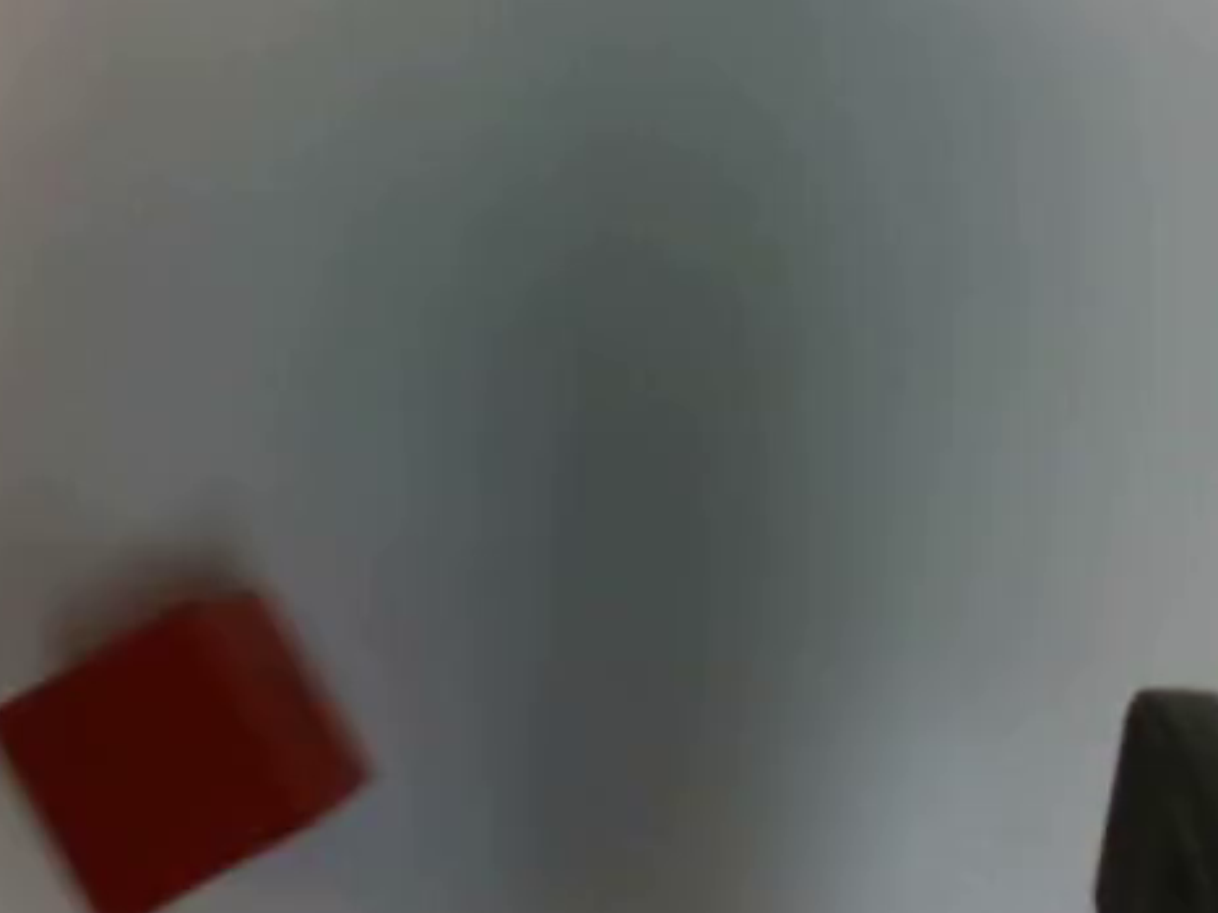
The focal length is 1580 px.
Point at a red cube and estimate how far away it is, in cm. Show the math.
Pixel: (173, 753)
Edge pixels: (43, 824), (308, 668)
Size in the image = √((308 − 43)² + (824 − 668)²) = 308 px
Real size ≈ 6.4 cm
Distance from the camera = focal length × real size / size in the image = 1580 × 6.4 / 308 = 32.8 cm
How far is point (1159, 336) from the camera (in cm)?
36.6
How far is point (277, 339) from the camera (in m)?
0.38
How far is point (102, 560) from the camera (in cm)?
37.0
